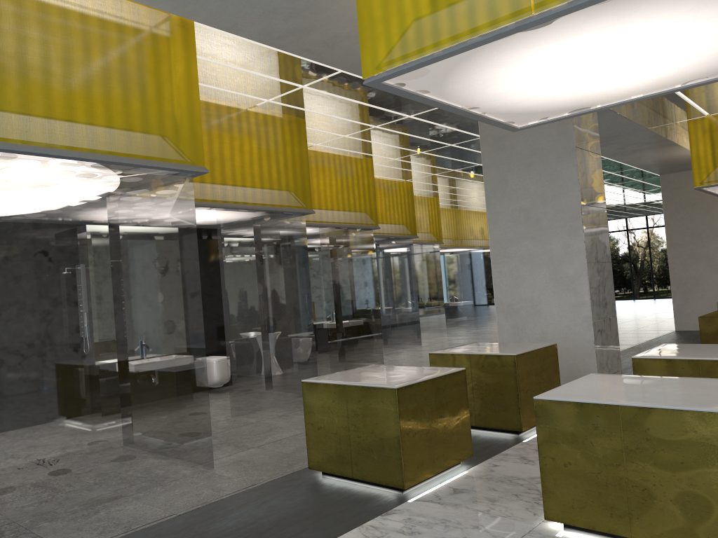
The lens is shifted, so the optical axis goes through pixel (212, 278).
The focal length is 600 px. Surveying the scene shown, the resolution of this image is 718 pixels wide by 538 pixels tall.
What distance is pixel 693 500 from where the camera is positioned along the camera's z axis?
4.38m

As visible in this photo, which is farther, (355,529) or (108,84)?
(108,84)

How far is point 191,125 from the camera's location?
25.5 feet

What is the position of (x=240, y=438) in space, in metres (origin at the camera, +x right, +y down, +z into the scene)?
(0.41, 2.49, 9.27)

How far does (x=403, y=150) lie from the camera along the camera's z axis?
1643 cm

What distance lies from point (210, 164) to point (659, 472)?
26.4 feet

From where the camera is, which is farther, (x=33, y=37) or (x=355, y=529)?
(x=33, y=37)

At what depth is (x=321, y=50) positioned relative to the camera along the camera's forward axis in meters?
7.90

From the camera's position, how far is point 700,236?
19888 millimetres

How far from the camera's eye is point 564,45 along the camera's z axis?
5127 millimetres

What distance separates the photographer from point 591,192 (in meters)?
10.6

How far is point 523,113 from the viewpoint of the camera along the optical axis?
23.5 feet

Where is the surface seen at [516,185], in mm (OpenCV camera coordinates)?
(5589, -1700, 11033)

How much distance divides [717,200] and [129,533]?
22.6m

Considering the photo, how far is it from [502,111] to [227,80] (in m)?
4.73

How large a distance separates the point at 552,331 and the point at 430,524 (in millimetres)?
6709

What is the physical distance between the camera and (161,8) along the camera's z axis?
254 inches

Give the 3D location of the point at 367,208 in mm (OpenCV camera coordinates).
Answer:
(4349, -1965, 16853)

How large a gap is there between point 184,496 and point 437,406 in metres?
3.02

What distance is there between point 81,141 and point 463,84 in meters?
4.05

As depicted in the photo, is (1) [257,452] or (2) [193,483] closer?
(2) [193,483]

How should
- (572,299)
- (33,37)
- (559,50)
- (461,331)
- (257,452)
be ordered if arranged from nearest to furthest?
(559,50), (33,37), (257,452), (572,299), (461,331)

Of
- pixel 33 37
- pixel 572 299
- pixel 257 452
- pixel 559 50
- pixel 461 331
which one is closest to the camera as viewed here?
pixel 559 50
